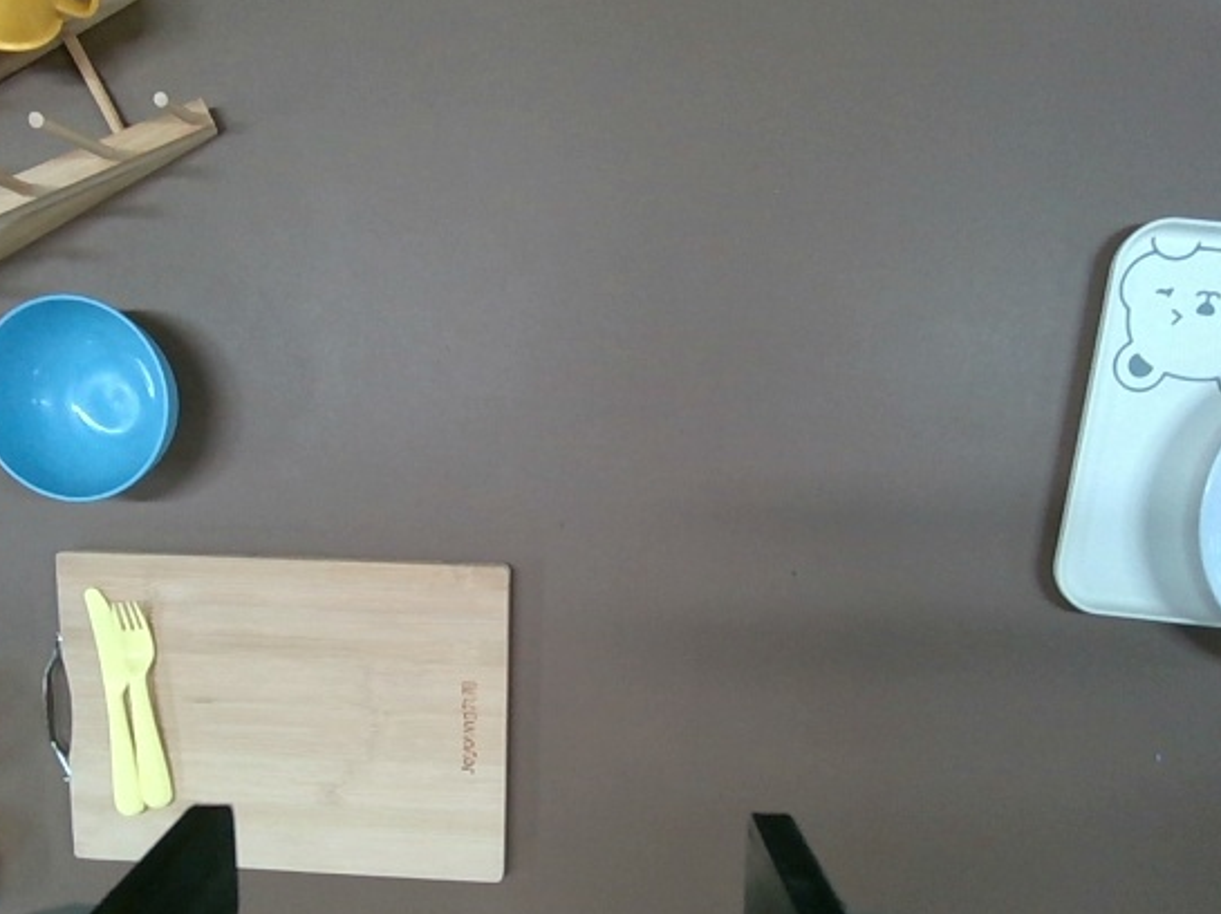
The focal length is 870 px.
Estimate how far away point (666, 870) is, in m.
0.648
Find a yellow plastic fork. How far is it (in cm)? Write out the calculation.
Pixel: (140, 648)
Endpoints: (129, 602), (161, 806)
Span in pixels = sqrt((161 - 129)^2 + (806 - 602)^2) = 206 px
Real span: about 15.4 cm
Depth = focal length * real span / span in pixels = 870 * 15.4 / 206 = 65.0 cm
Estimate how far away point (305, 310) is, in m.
0.605
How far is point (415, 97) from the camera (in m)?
0.582
